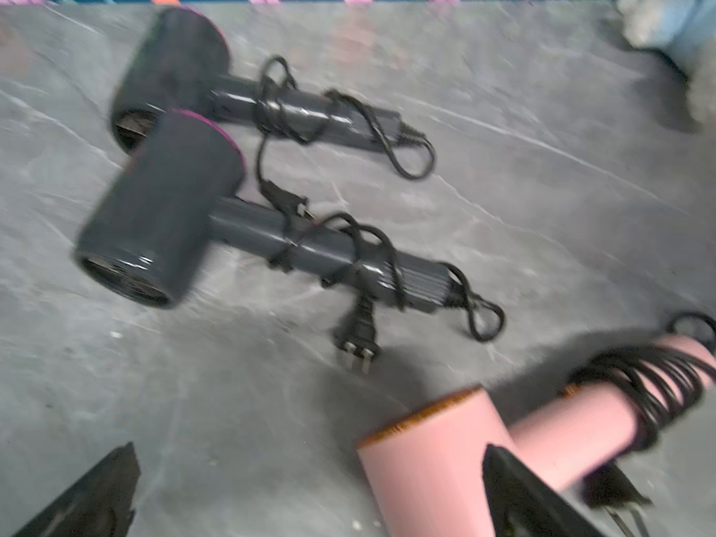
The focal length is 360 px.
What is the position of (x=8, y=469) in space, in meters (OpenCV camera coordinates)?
(-0.200, 0.108, 0.181)

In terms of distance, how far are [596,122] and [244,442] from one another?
462 mm

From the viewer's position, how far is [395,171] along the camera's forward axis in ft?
1.11

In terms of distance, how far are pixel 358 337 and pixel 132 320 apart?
0.16 m

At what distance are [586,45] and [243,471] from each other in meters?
0.60

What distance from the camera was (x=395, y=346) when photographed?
25.8 cm

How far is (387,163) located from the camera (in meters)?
0.34

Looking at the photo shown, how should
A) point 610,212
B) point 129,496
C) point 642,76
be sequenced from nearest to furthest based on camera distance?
point 129,496, point 610,212, point 642,76

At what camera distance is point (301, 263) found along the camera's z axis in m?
0.24

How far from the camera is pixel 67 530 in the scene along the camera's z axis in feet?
0.21

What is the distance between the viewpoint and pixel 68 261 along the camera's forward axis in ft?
0.80

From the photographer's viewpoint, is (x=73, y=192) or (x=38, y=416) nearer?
(x=38, y=416)

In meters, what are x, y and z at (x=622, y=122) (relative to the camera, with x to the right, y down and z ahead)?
(0.287, -0.151, 0.428)

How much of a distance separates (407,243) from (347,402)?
131mm

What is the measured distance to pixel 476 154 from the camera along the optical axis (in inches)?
14.46

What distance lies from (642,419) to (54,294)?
0.38 meters

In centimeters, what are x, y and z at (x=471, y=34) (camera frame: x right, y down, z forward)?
(14.2, -28.2, 47.4)

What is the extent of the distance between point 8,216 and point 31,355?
0.12 meters

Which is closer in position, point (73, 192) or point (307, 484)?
point (307, 484)

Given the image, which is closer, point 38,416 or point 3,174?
point 38,416

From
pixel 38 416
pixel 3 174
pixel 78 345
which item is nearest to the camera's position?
pixel 38 416

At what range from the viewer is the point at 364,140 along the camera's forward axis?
12.74 inches

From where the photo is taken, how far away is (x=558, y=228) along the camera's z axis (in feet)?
1.11
